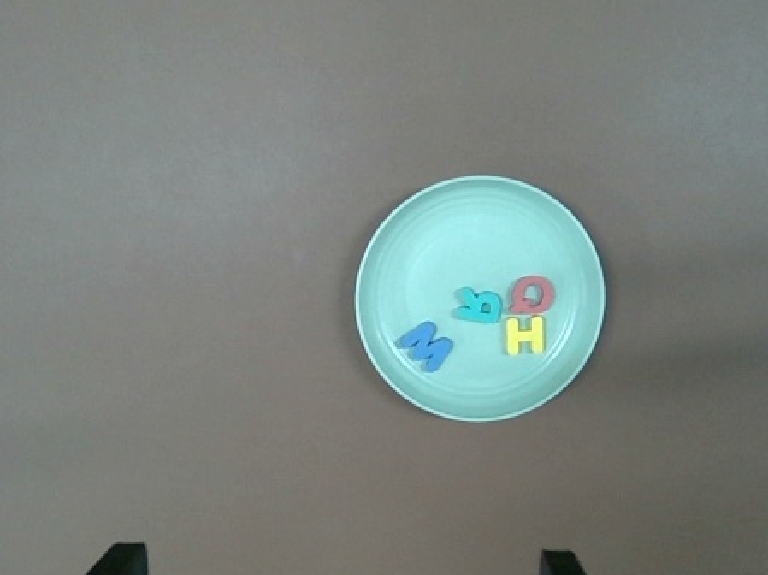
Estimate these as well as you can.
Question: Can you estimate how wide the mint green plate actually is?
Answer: Close to 19.8 centimetres.

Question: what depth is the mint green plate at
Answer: It's about 54.2 centimetres away.

